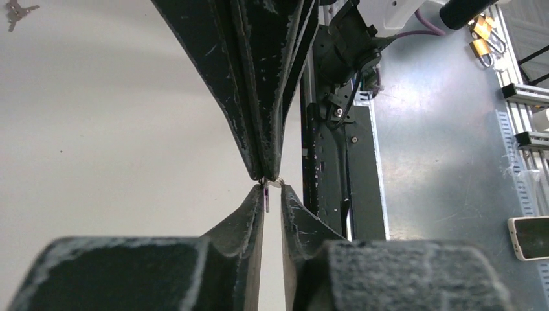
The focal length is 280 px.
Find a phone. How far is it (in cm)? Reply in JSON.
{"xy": [529, 228], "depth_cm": 54.5}
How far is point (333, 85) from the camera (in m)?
0.493
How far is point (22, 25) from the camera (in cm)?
38.3
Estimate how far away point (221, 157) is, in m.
0.416
